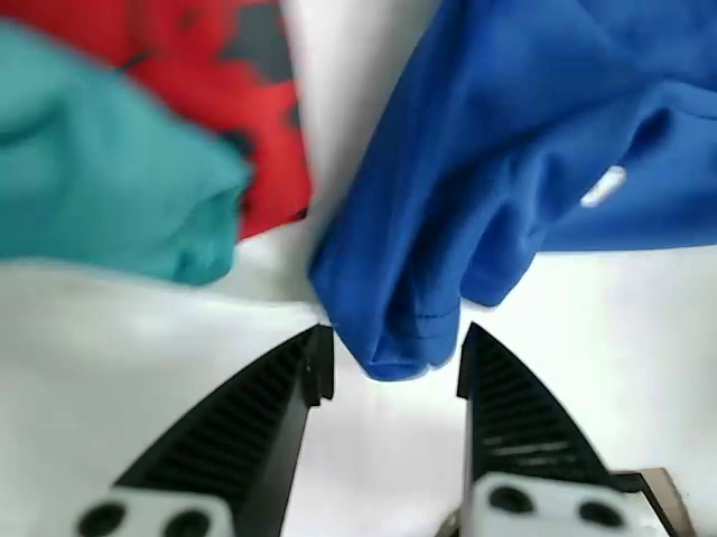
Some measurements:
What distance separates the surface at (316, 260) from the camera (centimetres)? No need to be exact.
approximately 18 centimetres
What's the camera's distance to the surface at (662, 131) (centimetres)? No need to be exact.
approximately 16 centimetres
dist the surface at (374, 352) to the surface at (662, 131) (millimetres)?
approximately 119 millimetres
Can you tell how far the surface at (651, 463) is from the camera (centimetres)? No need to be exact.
approximately 24 centimetres
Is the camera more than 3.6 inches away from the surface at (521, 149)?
yes
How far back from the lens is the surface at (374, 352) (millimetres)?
approximately 185 millimetres
